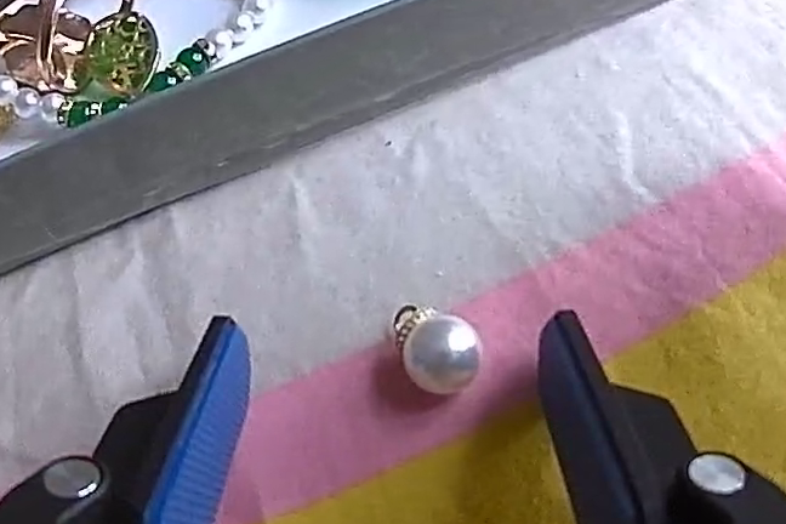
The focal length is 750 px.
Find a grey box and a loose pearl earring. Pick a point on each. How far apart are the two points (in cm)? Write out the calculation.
Grey box: pixel (278, 143), depth ≈ 16.1 cm
Loose pearl earring: pixel (442, 352), depth ≈ 12.2 cm
Gap across the image ≈ 4.8 cm
Depth gap = 16.1 - 12.2 = 3.9 cm
Straight-line distance = sqrt(gap across the image^2 + depth gap^2) = sqrt(4.8^2 + 3.9^2) = 6.2 cm
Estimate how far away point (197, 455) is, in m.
0.09
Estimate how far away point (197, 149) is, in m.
0.15
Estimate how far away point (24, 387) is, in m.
0.14
